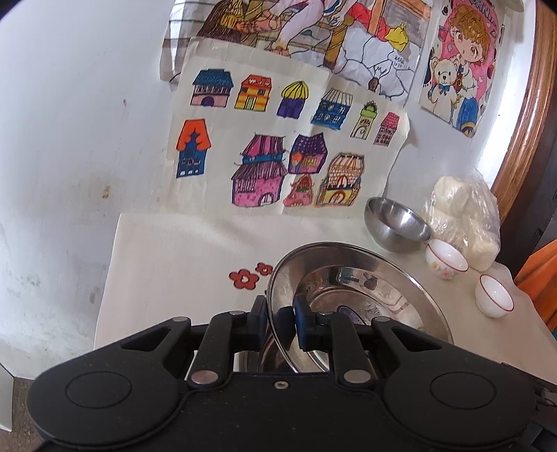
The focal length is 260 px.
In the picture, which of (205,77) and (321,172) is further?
(321,172)

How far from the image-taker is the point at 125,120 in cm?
25.1

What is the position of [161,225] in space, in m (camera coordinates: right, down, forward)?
(-0.157, -0.019, 0.316)

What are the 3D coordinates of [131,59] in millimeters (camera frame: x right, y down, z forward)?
(-173, -207, 208)

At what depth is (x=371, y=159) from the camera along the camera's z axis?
0.419 meters

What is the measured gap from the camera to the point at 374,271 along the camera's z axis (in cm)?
21.3

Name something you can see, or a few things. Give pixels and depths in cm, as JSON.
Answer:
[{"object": "shiny steel plate", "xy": [362, 296], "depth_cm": 20.5}]

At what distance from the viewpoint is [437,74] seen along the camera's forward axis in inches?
13.56

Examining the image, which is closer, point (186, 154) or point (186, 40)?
point (186, 40)

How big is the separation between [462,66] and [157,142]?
0.579 m

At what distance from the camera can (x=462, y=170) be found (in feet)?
1.752

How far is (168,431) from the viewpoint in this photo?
39 mm

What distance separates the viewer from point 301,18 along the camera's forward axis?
0.238 meters

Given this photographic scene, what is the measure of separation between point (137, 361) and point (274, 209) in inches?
14.22

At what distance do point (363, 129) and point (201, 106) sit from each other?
249 millimetres

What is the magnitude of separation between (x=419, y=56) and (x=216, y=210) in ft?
1.409

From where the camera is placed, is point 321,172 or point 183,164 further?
point 321,172

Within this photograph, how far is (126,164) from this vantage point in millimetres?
286
